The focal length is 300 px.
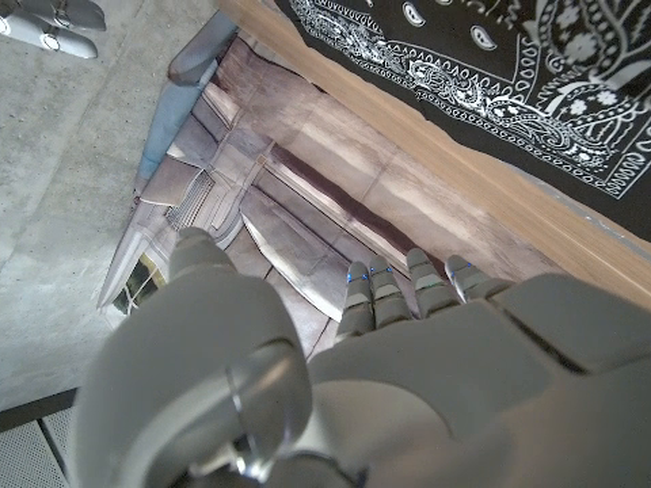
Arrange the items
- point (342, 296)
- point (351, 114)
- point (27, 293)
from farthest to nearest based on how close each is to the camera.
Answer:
point (27, 293)
point (351, 114)
point (342, 296)

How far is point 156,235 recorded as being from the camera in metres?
0.974

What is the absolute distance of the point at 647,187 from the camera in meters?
0.219

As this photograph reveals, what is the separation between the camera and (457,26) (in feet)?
0.753

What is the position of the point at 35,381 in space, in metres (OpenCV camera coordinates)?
(-1.135, 0.499, 1.241)

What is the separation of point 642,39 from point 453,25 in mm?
149

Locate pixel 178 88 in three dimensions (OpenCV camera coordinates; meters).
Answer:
(-0.416, -0.405, 0.894)

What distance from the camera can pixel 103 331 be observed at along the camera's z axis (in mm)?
1336

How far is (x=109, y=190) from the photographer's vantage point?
987mm

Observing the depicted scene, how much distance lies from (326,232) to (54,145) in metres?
0.730

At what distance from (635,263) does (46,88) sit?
1132 mm

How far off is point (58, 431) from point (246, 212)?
1.243 m

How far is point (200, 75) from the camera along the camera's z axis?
0.901 m

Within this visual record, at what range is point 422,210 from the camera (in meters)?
0.643

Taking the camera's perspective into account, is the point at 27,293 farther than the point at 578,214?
Yes

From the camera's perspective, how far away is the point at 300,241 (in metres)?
0.736

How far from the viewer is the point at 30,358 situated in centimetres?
115.8

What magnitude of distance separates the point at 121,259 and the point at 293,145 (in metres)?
0.677

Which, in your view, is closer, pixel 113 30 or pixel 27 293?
pixel 113 30

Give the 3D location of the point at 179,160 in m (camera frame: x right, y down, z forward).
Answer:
(-0.440, -0.232, 0.949)

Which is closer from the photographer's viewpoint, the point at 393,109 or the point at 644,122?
the point at 644,122

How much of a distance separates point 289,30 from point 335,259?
41.8 cm

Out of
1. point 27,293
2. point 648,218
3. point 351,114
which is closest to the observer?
point 648,218
